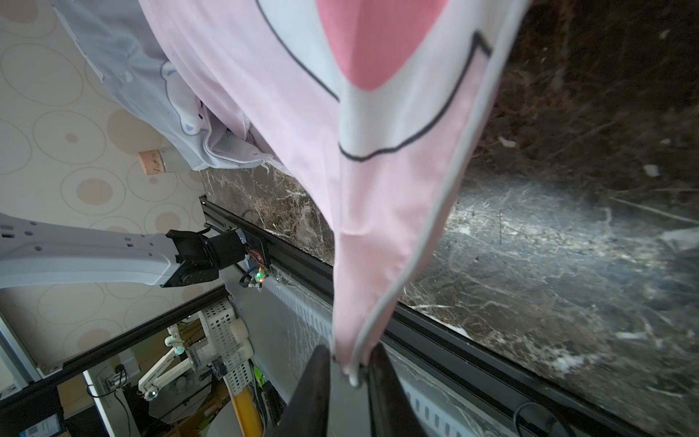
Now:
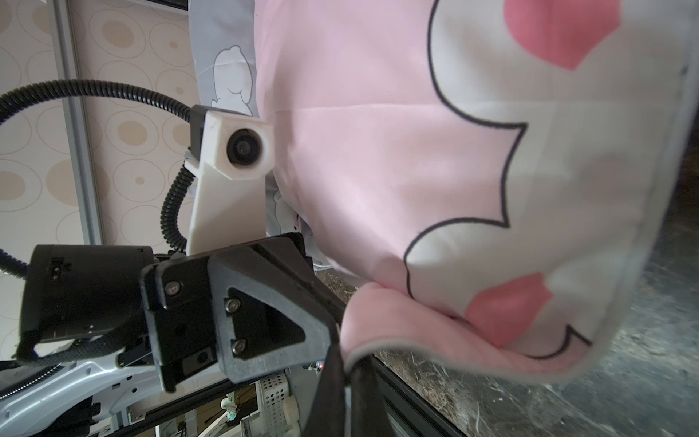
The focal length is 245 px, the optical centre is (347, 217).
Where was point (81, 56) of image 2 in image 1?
out of view
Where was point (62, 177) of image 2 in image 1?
out of view
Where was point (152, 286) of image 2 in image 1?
moved
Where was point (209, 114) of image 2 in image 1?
moved
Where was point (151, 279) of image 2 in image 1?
moved
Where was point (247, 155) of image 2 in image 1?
moved
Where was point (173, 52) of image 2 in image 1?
out of view
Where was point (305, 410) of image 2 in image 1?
[253, 327]
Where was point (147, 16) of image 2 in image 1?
out of view
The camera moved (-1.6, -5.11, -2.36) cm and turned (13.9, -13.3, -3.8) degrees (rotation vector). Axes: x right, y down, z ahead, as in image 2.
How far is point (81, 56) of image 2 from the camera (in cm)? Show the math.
Match in image 1: out of view, so can't triangulate
Depth ≈ 58.7 cm
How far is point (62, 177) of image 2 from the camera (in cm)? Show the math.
Match in image 1: out of view, so can't triangulate
Depth ≈ 53.7 cm
